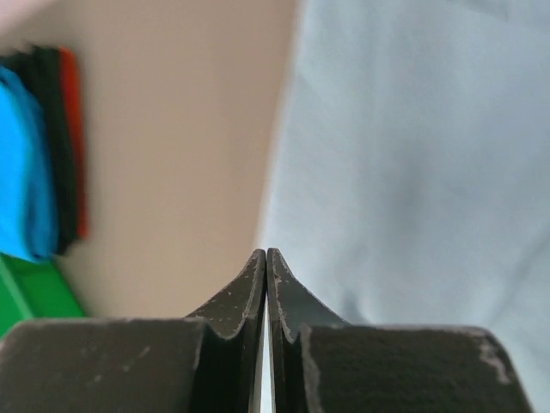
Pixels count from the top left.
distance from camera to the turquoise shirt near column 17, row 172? Approximately 0.356m
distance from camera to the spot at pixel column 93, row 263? Approximately 0.419m
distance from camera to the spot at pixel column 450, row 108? Approximately 0.181m
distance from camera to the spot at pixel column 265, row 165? Approximately 0.258m
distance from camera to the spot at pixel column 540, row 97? Approximately 0.160m
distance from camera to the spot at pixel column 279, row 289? Approximately 0.096m
